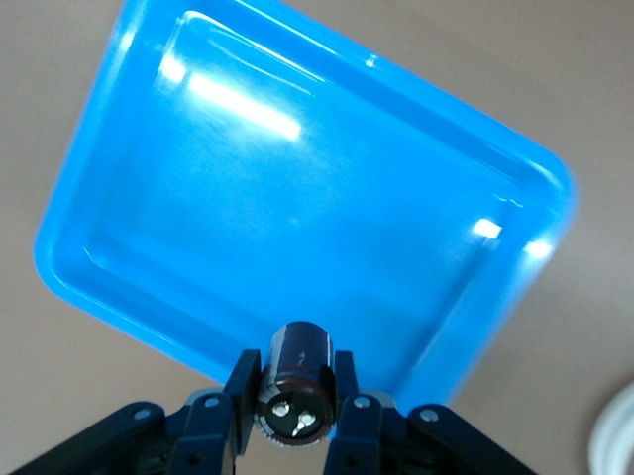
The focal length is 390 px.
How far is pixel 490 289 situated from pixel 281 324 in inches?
6.49

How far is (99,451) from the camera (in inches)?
3.67

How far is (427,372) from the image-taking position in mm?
302

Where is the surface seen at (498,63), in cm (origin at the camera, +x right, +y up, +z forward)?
(12.8, 12.8, 27.4)

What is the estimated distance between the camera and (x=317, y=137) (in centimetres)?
28.8

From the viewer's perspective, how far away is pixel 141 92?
283 millimetres

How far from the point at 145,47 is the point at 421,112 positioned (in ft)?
0.65

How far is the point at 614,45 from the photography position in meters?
0.27

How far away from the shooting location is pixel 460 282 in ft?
0.99

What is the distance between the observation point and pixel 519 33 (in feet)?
0.88

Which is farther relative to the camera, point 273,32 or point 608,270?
point 608,270

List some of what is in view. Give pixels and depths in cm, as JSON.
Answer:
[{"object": "capacitor", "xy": [293, 381], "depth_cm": 13.4}]

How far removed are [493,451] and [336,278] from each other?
0.711 feet

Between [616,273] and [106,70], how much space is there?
1.326 feet

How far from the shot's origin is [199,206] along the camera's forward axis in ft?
0.99

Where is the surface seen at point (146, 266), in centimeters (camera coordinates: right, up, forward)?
(-14.3, -2.1, 31.5)

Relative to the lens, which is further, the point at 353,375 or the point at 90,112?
the point at 90,112
